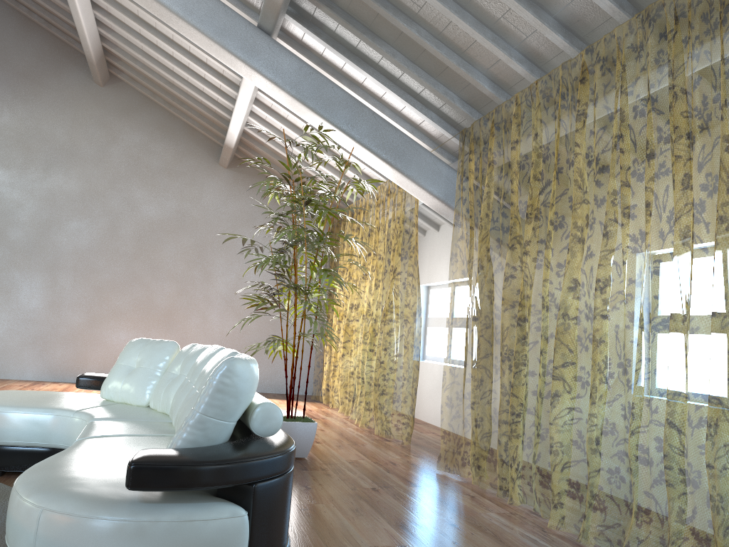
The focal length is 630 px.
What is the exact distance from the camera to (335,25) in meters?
4.83

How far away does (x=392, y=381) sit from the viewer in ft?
63.5

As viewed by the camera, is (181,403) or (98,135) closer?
(181,403)

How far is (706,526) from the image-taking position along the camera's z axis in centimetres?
678

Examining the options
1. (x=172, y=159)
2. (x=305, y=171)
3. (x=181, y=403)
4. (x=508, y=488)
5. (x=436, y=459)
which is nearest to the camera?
(x=181, y=403)

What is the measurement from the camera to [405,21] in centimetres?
427

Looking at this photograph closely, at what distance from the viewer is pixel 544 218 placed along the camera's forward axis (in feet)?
31.3

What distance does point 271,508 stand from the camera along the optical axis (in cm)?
201

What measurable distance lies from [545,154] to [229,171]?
4.83 metres

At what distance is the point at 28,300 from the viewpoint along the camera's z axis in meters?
8.35

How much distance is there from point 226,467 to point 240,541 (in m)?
0.22

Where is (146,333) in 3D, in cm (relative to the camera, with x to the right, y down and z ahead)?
(-302, 83, 874)

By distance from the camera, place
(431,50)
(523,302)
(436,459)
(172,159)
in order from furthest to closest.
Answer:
(523,302) > (172,159) > (436,459) > (431,50)

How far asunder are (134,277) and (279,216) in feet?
15.8

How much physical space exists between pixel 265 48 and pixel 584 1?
249 centimetres

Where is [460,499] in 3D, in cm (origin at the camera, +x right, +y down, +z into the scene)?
(56, 133, 372)

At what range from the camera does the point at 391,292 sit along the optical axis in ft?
69.7

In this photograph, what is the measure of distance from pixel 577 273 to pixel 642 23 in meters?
6.15

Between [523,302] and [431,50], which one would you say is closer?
[431,50]

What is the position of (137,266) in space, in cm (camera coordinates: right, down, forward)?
(-315, -10, 877)

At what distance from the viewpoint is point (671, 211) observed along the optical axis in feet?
25.6

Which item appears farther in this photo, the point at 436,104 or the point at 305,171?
the point at 305,171

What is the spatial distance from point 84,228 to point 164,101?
206cm
